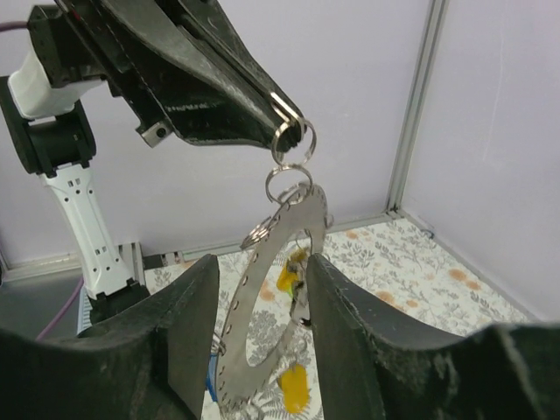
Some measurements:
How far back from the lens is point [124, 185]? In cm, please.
82.3 centimeters
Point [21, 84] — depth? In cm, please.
42.3 centimeters
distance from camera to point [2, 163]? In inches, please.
27.7 inches
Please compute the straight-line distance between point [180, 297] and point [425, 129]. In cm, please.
100.8 centimeters
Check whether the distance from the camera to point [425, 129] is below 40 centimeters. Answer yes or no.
no
